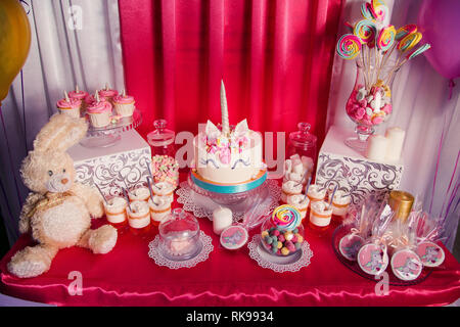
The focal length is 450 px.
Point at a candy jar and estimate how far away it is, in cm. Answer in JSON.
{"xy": [369, 101], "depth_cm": 112.5}
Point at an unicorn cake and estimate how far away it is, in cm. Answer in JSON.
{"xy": [228, 155], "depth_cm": 107.2}
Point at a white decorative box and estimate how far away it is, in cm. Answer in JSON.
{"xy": [354, 168], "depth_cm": 113.7}
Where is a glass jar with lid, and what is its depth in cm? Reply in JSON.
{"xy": [179, 236], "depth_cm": 103.8}
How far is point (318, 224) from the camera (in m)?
1.09
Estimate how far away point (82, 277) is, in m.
0.97
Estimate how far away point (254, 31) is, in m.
1.21
